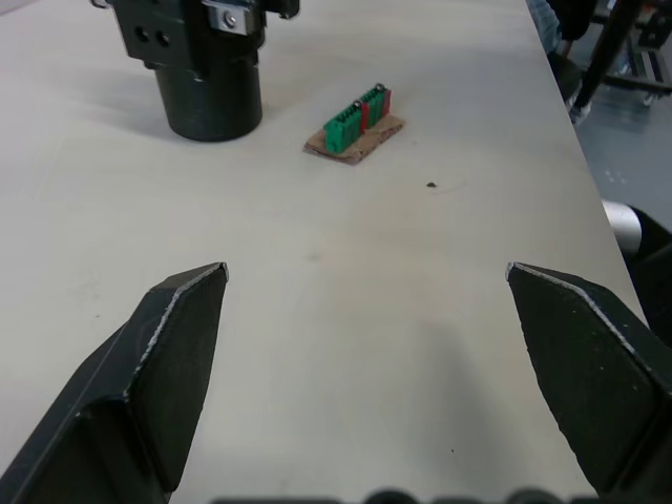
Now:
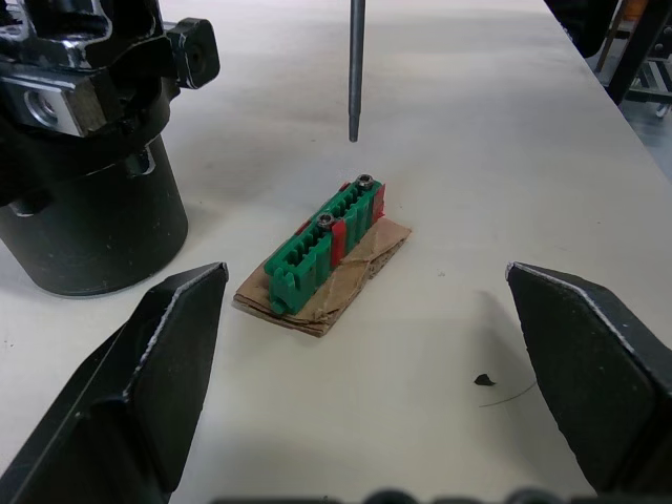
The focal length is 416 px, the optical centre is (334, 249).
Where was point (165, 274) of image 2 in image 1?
[256, 136]
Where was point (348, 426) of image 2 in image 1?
[369, 199]
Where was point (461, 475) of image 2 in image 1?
[427, 217]
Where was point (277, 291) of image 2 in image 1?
[331, 137]
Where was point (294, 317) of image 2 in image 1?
[338, 155]
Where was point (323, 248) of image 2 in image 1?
[357, 116]
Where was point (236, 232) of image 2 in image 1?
[297, 118]
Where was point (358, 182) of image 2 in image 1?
[376, 87]
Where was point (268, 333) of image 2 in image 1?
[322, 163]
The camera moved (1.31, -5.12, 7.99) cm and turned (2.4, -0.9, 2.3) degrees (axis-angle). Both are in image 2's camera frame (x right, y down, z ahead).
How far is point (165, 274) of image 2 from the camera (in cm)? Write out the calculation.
Same point in image 1: (256, 136)
Lens distortion: small
With the camera's turn undone = (256, 136) rotated by (-2.4, 0.9, -2.3) degrees = (259, 158)
Shift in y = 158 − 274 = -116 px
Pixels from centre = 158 − 249 = -91 px
Depth = (focal length × move down − pixels from centre × move ahead) ÷ shift = (416 × (-5.12) − (-91) × 7.99) ÷ (-116) = (-2129.92 − (-727.09)) ÷ (-116) = -1402.83 ÷ (-116) = 12.1 cm
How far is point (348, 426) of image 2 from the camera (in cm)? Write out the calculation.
Same point in image 1: (369, 199)
Lens distortion: small
With the camera's turn undone = (369, 199) rotated by (-2.4, 0.9, -2.3) degrees = (374, 215)
Shift in y = 215 − 426 = -211 px
Pixels from centre = 215 − 249 = -34 px
Depth = (focal length × move down − pixels from centre × move ahead) ÷ shift = (416 × (-5.12) − (-34) × 7.99) ÷ (-211) = (-2129.92 − (-271.66)) ÷ (-211) = -1858.26 ÷ (-211) = 8.8 cm
